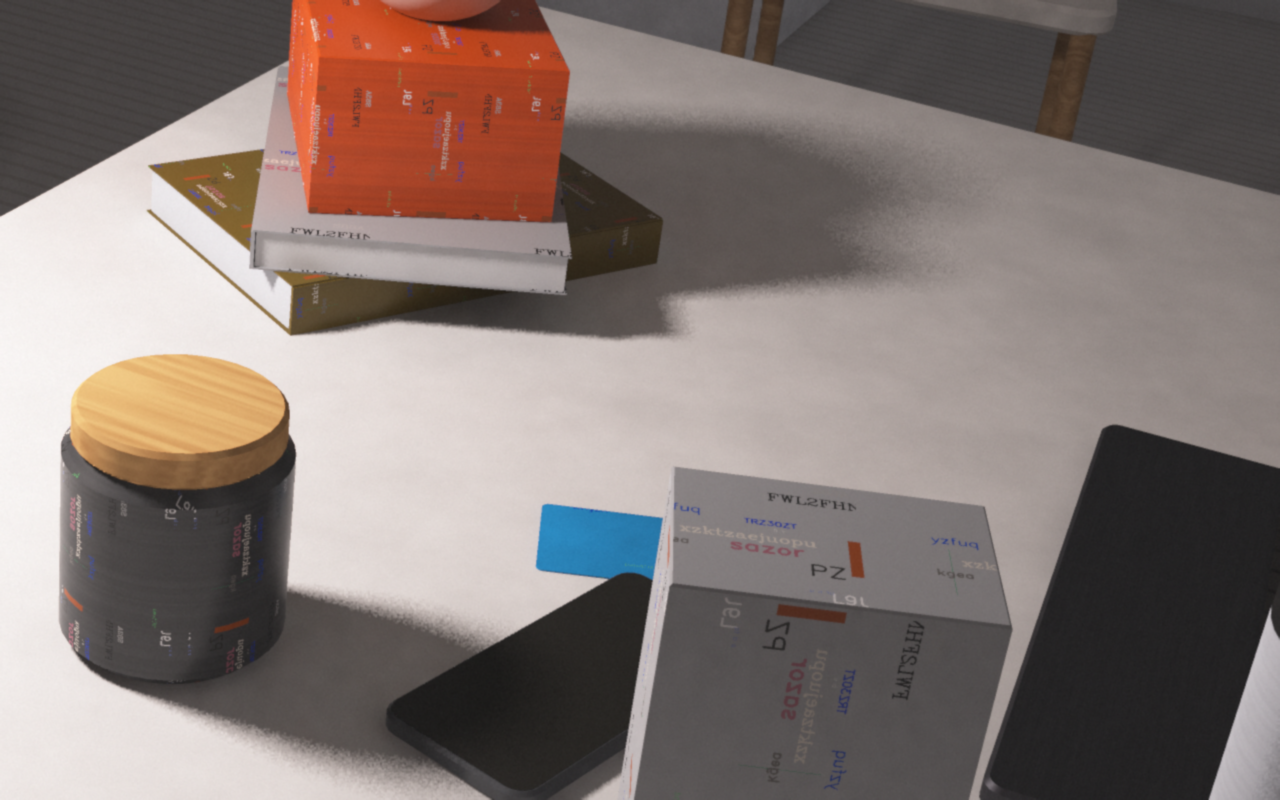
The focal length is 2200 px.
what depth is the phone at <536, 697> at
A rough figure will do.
33 inches
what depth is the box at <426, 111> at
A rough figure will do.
42 inches
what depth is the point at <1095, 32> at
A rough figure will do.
94 inches
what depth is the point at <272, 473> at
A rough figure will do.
32 inches
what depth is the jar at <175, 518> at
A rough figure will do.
31 inches
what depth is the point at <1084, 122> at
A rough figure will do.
136 inches
